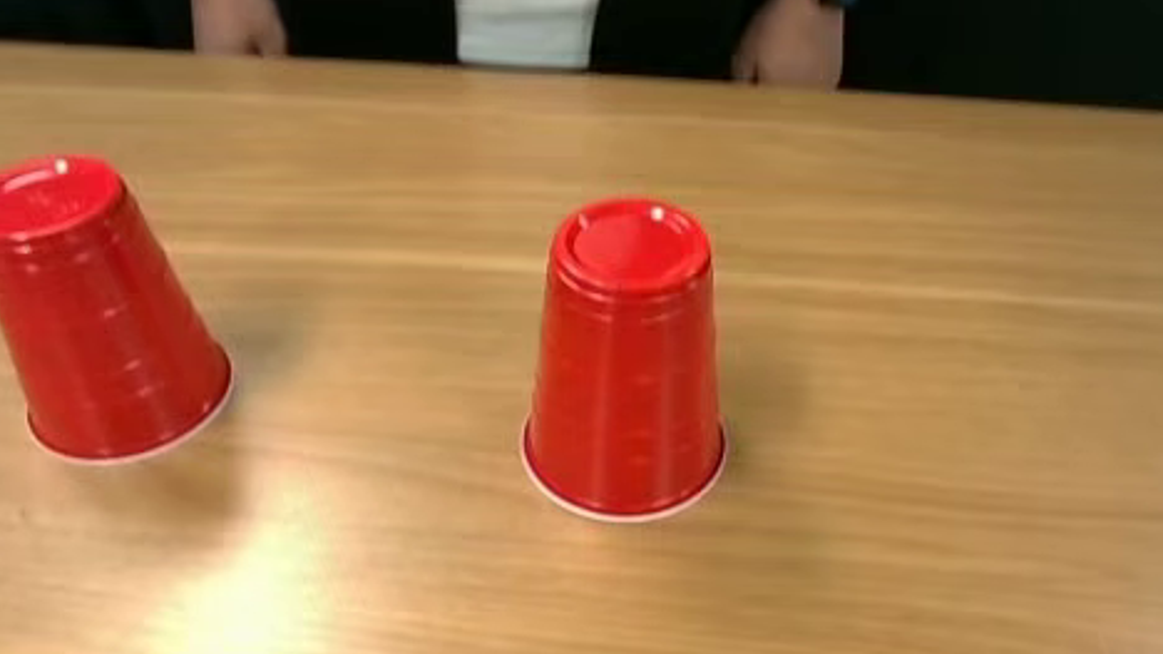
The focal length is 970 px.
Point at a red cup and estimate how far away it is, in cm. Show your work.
Location: (120, 369)
Edges: (50, 157), (148, 452)
Size in pixels = √((148 - 50)² + (452 - 157)²) = 311 px
Physical size ≈ 13.6 cm
Distance from the camera = focal length × physical size / size in pixels = 970 × 13.6 / 311 = 42.4 cm
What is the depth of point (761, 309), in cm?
53.2
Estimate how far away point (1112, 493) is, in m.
0.44
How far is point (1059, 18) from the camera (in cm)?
97.5
